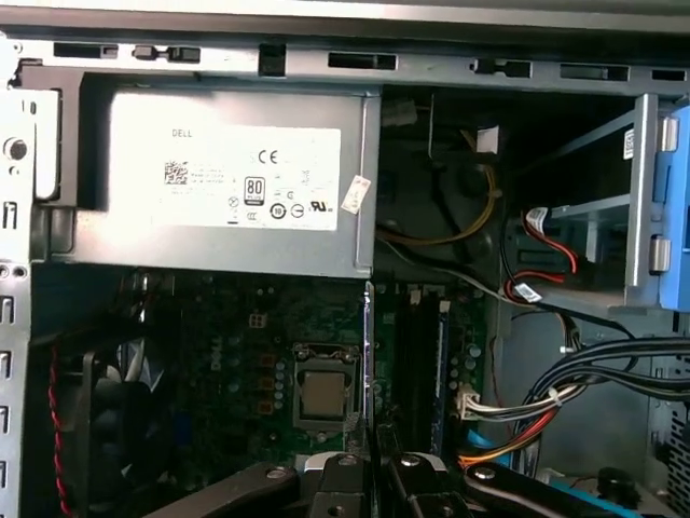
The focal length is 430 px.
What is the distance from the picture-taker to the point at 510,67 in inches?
6.56

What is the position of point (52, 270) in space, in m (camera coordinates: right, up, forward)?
(-0.127, -0.002, 0.184)

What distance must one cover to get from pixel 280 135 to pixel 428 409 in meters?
0.23

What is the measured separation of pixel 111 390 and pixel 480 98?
8.77 inches

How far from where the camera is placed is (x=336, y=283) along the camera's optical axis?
0.32m

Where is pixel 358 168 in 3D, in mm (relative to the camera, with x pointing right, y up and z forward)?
(6, 40, 178)

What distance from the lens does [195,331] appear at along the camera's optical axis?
326 millimetres

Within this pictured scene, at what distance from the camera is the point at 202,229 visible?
0.18 m

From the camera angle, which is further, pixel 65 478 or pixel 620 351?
pixel 620 351

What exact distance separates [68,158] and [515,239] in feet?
0.94

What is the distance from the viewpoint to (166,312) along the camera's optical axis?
0.29 meters

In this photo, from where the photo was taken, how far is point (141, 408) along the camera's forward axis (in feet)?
0.77

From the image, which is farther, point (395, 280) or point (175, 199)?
point (395, 280)

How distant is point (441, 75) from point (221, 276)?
0.22m

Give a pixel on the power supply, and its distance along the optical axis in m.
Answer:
(225,178), 0.180 m

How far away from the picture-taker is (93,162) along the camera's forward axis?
0.18 meters

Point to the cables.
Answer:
(508, 411)

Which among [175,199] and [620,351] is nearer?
[175,199]

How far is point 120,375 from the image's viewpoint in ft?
0.74
